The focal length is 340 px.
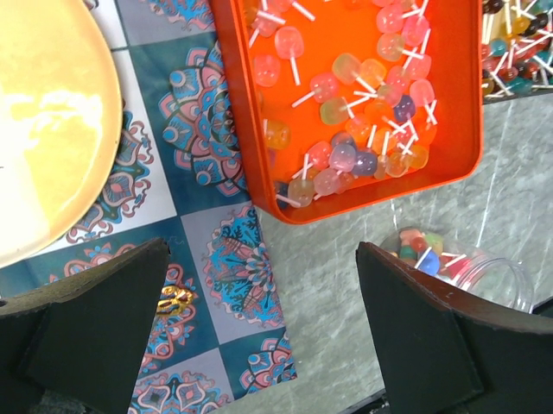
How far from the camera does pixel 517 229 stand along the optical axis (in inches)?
15.43

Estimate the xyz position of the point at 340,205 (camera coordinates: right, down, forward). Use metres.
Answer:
(0.047, -0.003, 0.248)

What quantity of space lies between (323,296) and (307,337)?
0.04 m

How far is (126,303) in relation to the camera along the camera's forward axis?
10.9 centimetres

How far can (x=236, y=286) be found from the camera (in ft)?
0.90

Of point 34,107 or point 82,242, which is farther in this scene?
point 82,242

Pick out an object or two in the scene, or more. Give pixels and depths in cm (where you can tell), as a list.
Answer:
- clear jar (449,260)
- yellow plate (43,121): 20.1 cm
- orange tray (363,96): 27.7 cm
- patterned placemat (234,250): 26.4 cm

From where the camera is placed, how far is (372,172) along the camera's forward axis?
0.925 feet

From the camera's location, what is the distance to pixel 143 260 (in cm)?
12.3

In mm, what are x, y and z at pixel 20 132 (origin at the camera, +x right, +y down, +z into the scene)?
(-151, -46, 198)

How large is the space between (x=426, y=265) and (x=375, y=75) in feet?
0.55

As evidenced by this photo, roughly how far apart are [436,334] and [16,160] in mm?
236

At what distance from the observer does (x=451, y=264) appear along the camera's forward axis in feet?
0.99

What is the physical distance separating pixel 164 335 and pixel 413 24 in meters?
0.32

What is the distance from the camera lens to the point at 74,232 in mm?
226

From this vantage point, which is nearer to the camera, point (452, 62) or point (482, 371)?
point (482, 371)

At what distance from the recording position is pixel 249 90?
20.0 centimetres

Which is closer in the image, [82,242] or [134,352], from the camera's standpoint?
[134,352]
